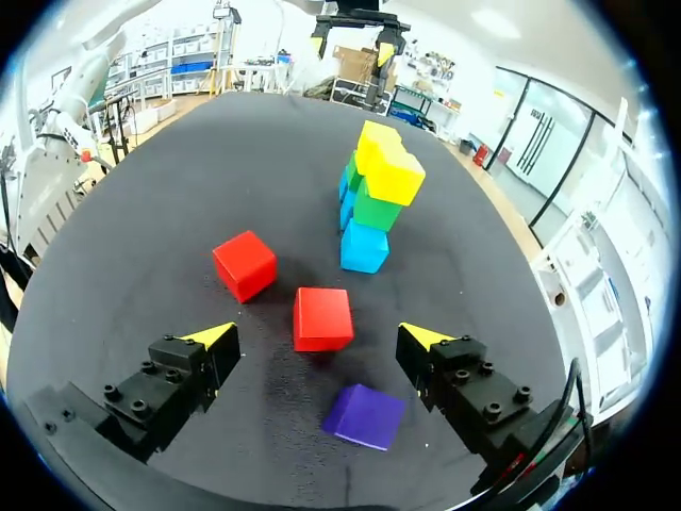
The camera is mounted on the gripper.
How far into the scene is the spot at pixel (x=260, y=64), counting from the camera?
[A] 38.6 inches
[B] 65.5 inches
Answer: [B]
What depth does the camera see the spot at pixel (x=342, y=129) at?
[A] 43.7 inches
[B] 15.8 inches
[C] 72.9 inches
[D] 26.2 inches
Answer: [B]
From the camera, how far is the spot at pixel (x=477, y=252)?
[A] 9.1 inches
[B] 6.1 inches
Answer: [A]
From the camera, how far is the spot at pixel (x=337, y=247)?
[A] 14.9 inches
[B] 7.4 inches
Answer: [B]
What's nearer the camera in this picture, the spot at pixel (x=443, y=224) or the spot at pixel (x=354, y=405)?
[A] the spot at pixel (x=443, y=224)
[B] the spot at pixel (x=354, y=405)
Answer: [B]
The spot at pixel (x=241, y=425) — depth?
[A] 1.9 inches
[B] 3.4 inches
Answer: [B]
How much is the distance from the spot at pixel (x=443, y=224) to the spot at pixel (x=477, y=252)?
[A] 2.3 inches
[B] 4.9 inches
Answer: [A]
